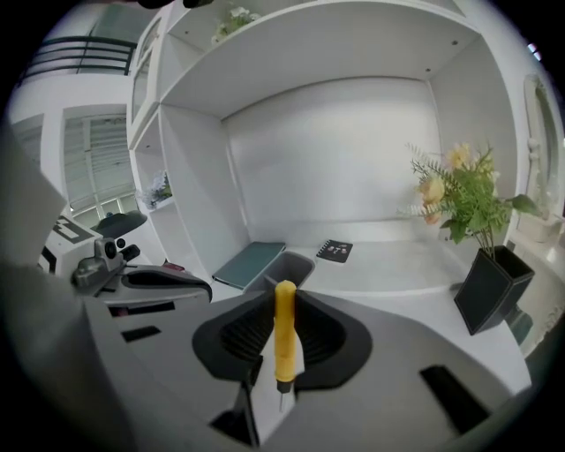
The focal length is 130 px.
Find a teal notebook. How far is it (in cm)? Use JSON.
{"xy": [249, 264], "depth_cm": 38.9}
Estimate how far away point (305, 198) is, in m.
0.42
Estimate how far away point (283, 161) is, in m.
0.40
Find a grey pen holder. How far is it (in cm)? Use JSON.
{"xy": [287, 267], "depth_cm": 28.4}
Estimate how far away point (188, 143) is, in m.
0.28
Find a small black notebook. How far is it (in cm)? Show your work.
Position in the image: (335, 252)
Edges: (320, 247), (349, 254)
Apparent size = √((349 − 320)² + (254 − 247)²) = 30 px
True size ≈ 8.2 cm
Depth = focal length × true size / apparent size = 130 × 8.2 / 30 = 35.5 cm
